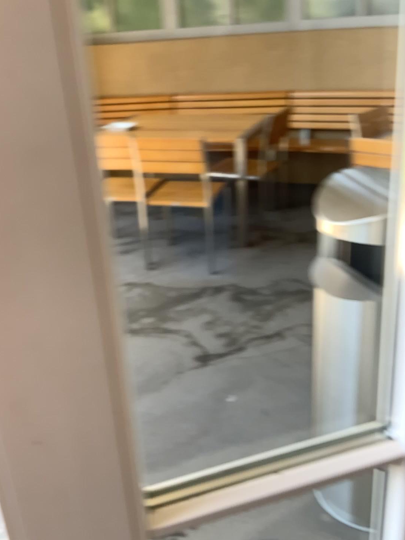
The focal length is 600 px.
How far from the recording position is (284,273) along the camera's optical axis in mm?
3724

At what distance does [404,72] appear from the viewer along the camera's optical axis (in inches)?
25.6

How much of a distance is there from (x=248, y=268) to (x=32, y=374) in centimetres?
320

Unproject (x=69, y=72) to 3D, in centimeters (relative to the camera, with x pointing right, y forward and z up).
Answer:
(-12, 52, 17)

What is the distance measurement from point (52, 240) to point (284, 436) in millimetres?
970

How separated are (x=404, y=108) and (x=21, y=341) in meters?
0.47

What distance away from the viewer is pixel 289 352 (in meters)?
2.90

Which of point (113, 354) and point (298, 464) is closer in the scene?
point (113, 354)

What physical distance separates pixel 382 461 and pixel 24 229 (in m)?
0.56

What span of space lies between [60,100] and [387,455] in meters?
0.62

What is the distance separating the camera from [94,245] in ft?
1.82

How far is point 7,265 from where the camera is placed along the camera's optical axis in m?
0.55

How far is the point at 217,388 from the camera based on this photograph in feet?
8.61

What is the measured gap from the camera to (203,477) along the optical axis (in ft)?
2.55

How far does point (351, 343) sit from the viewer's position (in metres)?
2.29

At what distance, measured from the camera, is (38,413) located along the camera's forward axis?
0.61 metres

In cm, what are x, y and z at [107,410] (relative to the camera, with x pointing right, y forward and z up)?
(-10, 63, -15)

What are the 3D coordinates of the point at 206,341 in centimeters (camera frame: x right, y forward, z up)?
(2, 302, -36)

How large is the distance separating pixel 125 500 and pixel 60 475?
85mm
